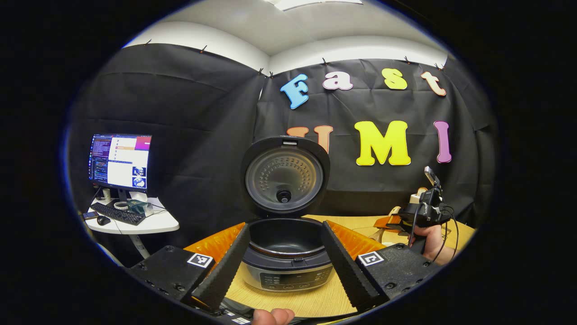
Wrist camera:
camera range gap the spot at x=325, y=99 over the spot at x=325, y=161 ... 518 mm.
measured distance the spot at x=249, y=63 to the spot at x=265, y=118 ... 1062 mm.
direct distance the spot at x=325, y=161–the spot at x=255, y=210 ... 222 mm.
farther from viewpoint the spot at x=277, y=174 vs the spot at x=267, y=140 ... The spot at x=277, y=174.
